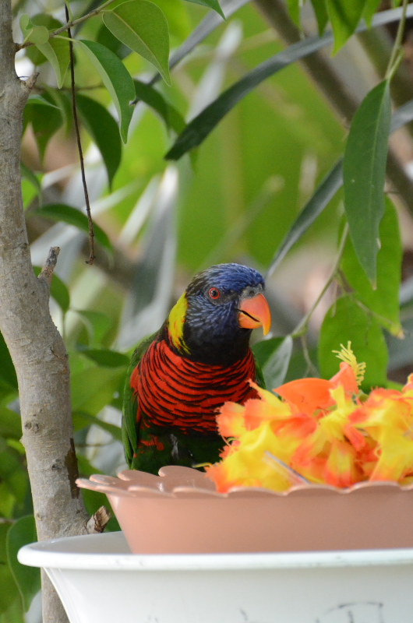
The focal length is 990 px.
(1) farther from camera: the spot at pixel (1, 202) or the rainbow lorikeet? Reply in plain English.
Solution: The rainbow lorikeet is further.
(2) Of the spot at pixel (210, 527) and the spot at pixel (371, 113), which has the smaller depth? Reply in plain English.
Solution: The spot at pixel (210, 527), by the look of it.
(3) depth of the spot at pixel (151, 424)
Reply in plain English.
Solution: 0.599 m.
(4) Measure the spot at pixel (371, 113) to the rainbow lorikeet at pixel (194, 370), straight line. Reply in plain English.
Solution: Roughly 0.179 m in a straight line.
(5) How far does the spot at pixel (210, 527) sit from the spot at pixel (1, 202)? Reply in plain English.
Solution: They're about 0.165 m apart.
